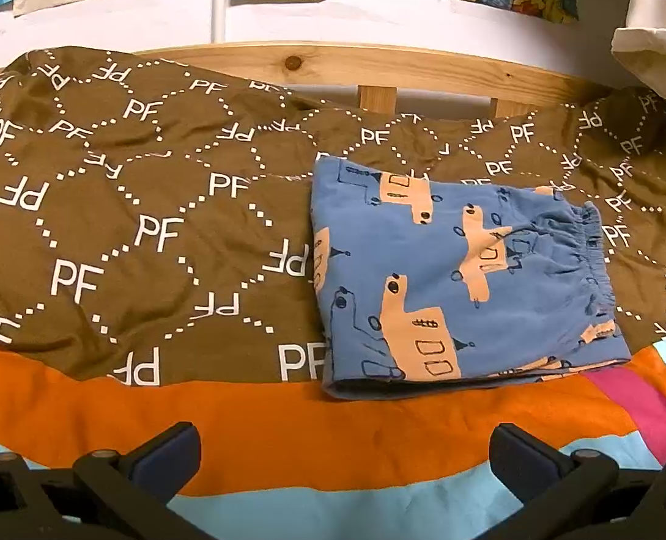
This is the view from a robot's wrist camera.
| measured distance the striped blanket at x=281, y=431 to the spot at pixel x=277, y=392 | 1 inch. |
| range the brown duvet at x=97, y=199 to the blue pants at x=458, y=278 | 10 inches. |
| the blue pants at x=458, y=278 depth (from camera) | 11 inches. |
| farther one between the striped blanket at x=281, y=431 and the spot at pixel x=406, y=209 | The spot at pixel x=406, y=209. |
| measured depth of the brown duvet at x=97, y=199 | 11 inches. |
